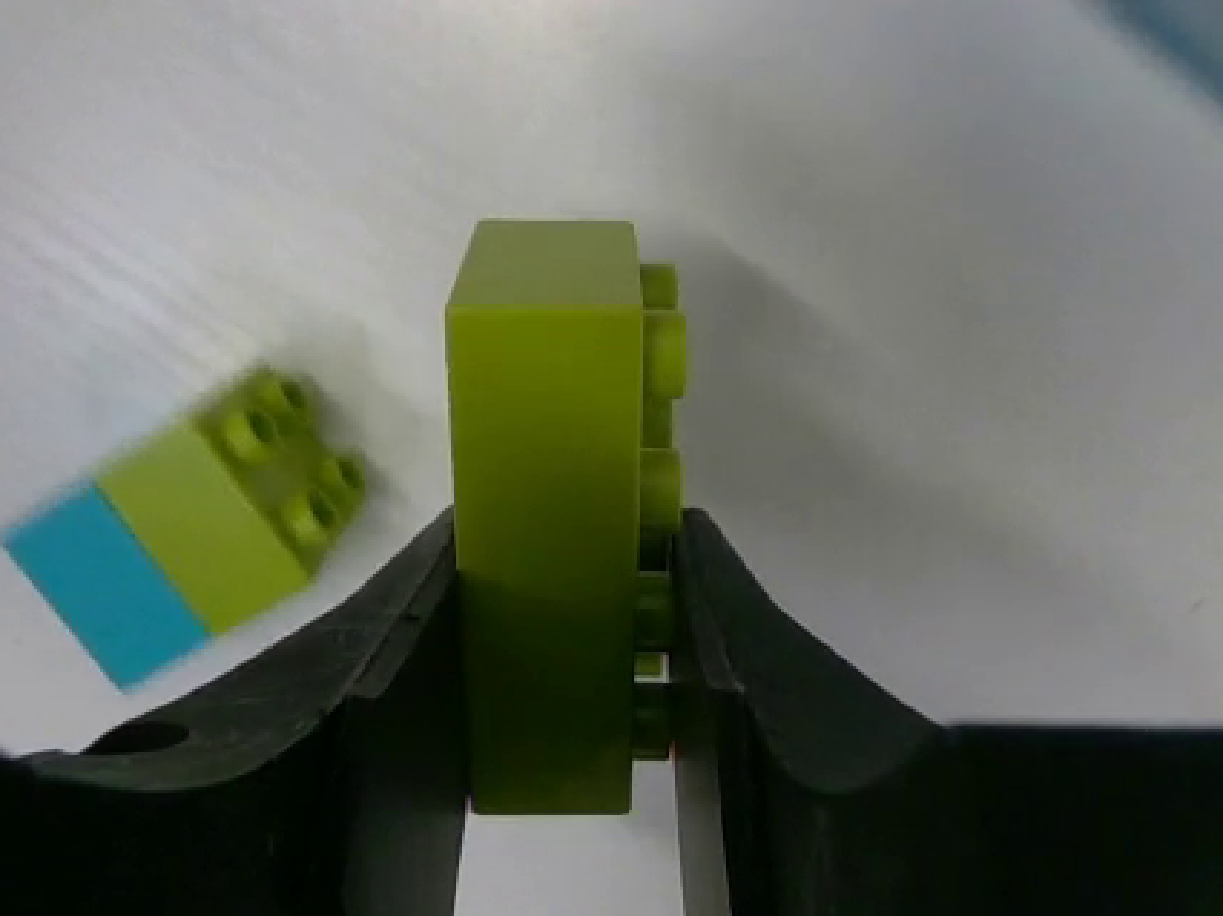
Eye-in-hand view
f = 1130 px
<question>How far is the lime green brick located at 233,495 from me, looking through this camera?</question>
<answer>Maybe 16.3 centimeters.</answer>
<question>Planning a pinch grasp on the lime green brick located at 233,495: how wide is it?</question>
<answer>My estimate is 3.3 centimeters.</answer>
